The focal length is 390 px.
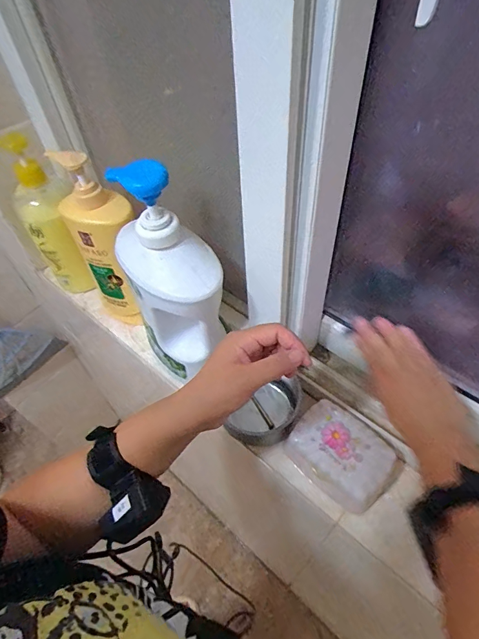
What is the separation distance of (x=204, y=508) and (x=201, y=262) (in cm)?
105.0

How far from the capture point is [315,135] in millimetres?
278

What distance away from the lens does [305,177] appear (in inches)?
11.94

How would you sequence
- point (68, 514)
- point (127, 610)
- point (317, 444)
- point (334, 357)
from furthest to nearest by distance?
point (334, 357)
point (317, 444)
point (68, 514)
point (127, 610)

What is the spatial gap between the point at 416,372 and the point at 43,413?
116.6 cm

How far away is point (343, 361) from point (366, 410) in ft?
0.24

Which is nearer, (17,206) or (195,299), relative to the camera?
(195,299)

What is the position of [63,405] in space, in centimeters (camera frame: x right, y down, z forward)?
(-55.4, 27.2, 122.2)

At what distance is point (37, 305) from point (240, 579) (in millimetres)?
961

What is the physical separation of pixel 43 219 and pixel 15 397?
776 millimetres

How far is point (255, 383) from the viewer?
0.32 meters

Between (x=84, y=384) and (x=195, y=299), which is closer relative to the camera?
(x=195, y=299)

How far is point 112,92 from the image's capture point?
1.875ft

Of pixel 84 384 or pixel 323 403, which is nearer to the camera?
pixel 323 403

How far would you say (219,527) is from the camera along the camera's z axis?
47.31 inches

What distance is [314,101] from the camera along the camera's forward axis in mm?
259

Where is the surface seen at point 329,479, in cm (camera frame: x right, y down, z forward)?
(9.7, 17.2, 41.7)

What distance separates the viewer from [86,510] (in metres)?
0.34

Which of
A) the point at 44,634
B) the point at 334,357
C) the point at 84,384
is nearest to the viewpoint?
the point at 44,634

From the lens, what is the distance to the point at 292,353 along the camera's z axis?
315 millimetres

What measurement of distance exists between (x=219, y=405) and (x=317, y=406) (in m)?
0.19

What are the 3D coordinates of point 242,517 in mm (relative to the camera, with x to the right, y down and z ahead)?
(9, 589, 1154)

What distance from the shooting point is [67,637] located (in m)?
0.24
